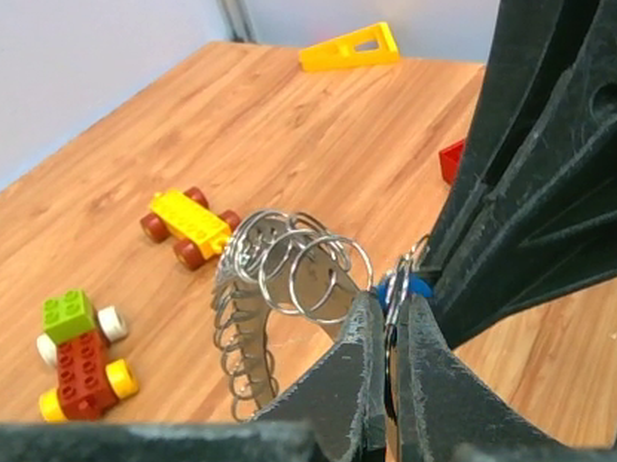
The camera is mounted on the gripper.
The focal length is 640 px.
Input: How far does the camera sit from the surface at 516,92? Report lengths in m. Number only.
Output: 0.158
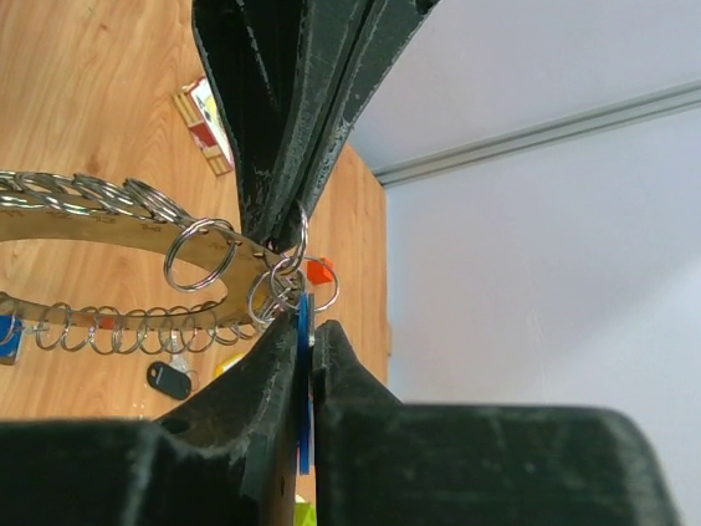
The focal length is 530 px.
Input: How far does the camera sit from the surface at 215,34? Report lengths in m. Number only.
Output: 0.158
